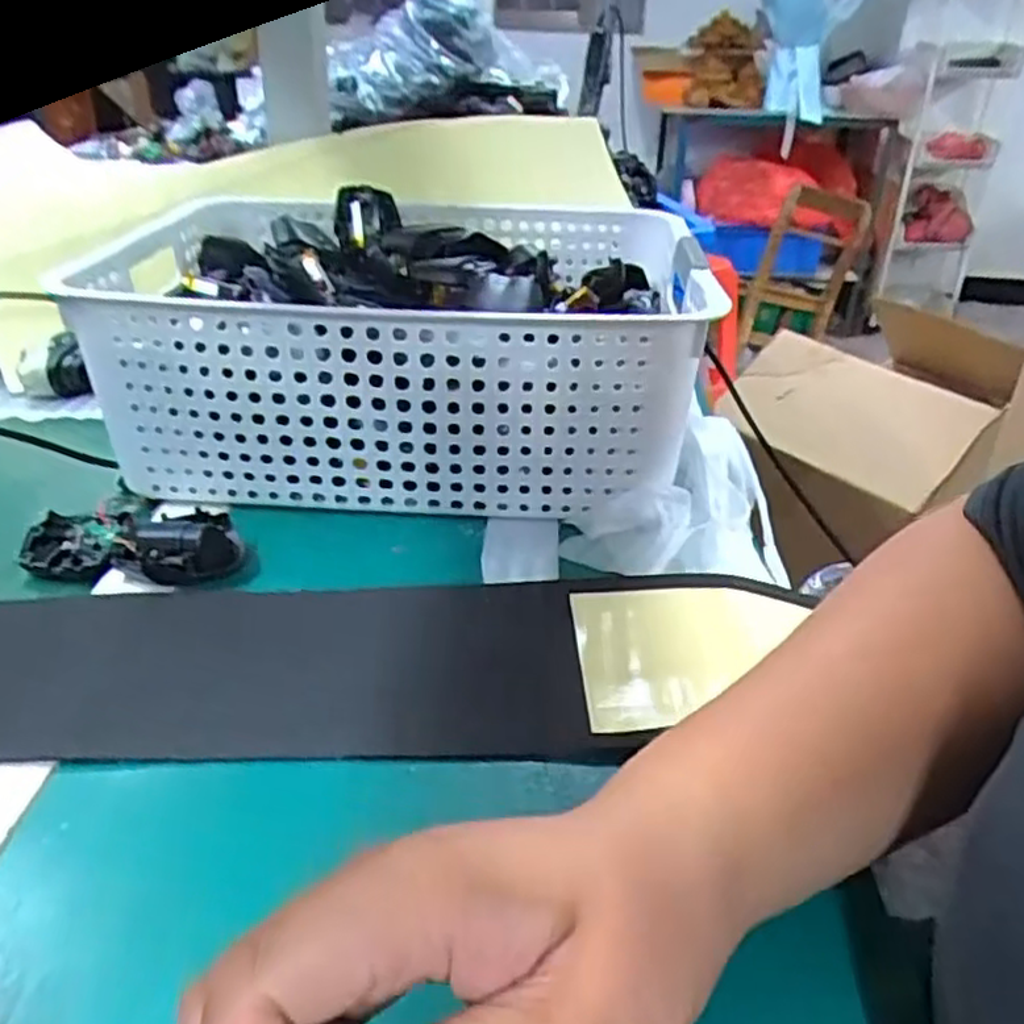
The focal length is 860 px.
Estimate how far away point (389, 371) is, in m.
0.487
